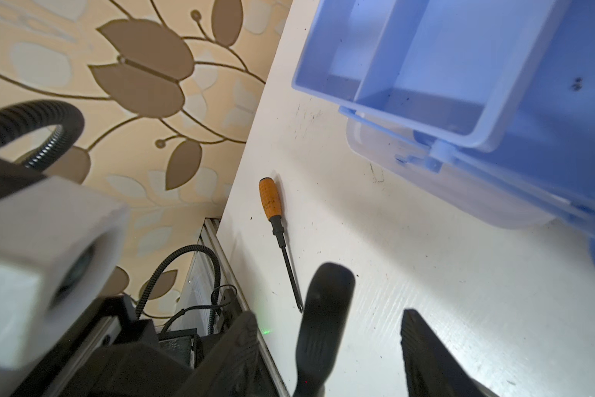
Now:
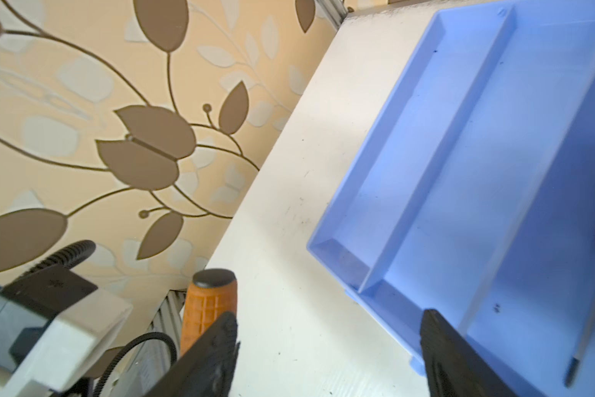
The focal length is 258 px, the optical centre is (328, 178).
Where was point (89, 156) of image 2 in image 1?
[87, 84]
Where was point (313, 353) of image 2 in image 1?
[336, 241]
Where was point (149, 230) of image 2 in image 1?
[170, 160]
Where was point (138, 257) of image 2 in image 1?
[167, 187]
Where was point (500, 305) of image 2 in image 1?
[582, 78]
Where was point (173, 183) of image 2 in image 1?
[181, 108]
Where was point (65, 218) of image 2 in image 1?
[85, 152]
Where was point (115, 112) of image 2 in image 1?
[99, 30]
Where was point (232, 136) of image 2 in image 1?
[232, 48]
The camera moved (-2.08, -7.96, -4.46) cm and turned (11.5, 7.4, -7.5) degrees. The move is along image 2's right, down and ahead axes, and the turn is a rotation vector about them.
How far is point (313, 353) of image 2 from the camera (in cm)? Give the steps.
Match in image 1: (336, 241)
Lens distortion: small, but non-square pixels can throw off triangulation
Estimated depth ≈ 31.4 cm
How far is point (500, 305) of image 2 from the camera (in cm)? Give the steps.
Match in image 1: (582, 78)
Lens distortion: small, but non-square pixels can throw off triangulation
Estimated depth ≈ 16.7 cm
